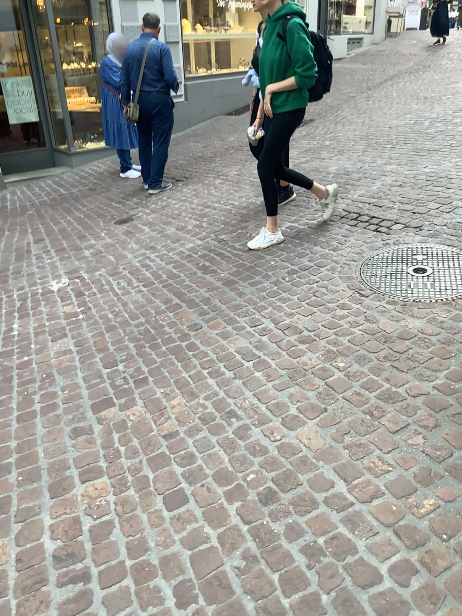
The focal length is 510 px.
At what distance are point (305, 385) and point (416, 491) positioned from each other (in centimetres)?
69

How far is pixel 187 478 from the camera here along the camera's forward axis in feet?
6.17

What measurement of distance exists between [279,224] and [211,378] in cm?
194

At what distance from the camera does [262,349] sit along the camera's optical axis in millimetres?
2580

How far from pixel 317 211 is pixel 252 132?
3.15 feet

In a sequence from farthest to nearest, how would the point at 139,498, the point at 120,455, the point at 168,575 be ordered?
the point at 120,455
the point at 139,498
the point at 168,575

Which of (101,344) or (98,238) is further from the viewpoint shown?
(98,238)

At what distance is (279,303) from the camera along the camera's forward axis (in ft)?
9.77

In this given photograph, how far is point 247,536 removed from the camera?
1.63 meters

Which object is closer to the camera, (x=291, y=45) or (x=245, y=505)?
(x=245, y=505)

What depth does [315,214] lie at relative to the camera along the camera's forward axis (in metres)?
4.12

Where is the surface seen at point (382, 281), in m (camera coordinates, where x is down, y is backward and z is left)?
(-0.12, -3.07, -0.91)

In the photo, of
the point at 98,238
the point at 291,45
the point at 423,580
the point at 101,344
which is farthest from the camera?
the point at 98,238

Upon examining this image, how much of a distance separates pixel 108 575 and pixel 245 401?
2.90 ft

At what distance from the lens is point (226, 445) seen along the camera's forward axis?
201cm

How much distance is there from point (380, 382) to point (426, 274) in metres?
1.12

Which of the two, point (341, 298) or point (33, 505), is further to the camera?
point (341, 298)

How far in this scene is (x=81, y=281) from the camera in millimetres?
3623

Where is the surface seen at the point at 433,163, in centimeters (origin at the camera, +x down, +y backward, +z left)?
(-128, -477, -189)

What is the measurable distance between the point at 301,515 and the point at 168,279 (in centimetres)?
206

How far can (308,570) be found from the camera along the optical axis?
1518mm

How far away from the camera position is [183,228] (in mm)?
4277

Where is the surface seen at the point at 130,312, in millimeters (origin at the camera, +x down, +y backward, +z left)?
(70, -3086, 602)
